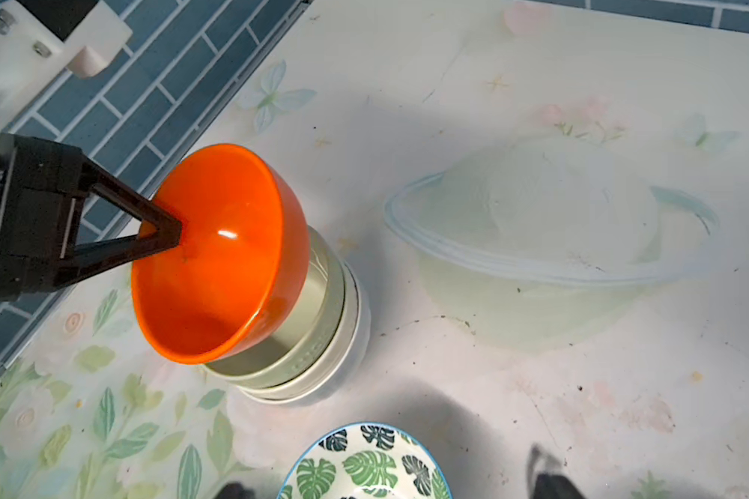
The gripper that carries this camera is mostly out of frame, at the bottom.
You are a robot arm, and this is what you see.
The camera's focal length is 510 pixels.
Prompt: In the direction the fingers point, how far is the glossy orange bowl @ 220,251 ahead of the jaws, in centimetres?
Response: 21.1 cm

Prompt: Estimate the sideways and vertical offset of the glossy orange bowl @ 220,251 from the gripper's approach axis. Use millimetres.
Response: Left: 103 mm, down: 77 mm

